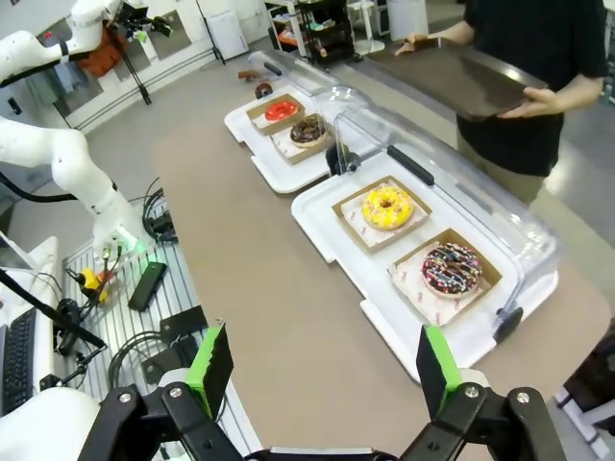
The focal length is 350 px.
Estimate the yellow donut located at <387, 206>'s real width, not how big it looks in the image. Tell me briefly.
The width across the yellow donut located at <387, 206> works out to 0.093 meters.
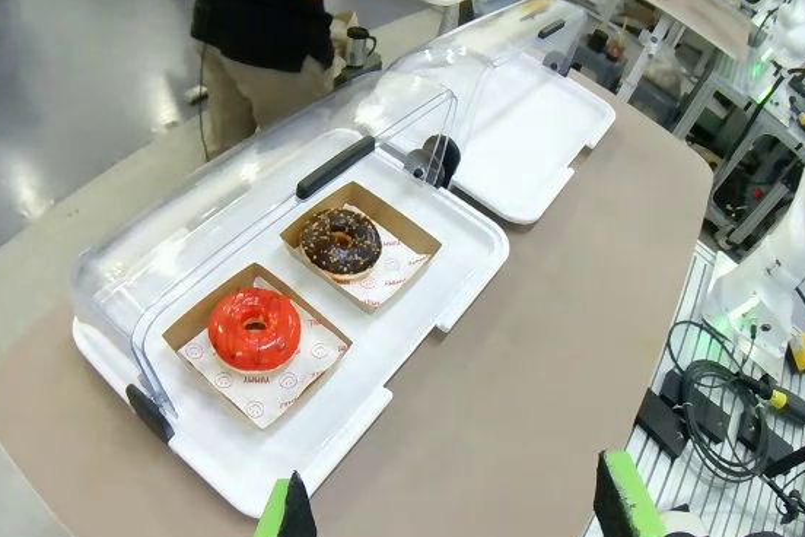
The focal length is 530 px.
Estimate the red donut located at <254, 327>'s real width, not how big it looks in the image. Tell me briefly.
The width across the red donut located at <254, 327> works out to 0.093 meters.
